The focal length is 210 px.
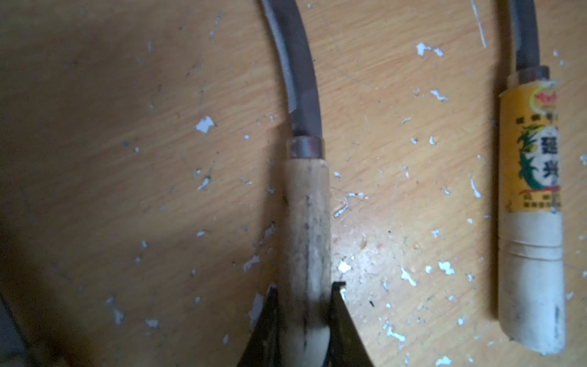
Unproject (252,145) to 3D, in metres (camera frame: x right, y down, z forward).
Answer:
(-0.022, -0.018, 0.094)

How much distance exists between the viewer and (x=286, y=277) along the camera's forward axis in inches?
3.24

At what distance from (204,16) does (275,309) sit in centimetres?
11.9

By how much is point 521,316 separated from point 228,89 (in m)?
0.180

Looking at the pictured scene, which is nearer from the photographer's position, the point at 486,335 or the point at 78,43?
the point at 78,43

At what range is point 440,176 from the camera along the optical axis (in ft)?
0.375

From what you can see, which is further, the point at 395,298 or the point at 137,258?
the point at 395,298

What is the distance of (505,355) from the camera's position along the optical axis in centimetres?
12.5

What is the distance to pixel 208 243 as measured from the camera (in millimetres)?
92

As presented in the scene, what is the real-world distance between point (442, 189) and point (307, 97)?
0.291 feet

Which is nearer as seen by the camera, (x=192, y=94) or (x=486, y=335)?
(x=192, y=94)

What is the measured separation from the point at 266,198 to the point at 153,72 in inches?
2.71

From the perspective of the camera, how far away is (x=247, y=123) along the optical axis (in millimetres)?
94

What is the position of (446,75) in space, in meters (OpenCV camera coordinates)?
(0.080, -0.057, 0.114)

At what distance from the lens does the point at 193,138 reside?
9.0 centimetres

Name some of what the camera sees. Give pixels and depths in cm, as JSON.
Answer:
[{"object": "bare handle", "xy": [307, 223], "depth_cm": 8.1}]

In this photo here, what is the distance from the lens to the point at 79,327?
3.26 inches

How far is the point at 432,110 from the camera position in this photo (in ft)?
0.369
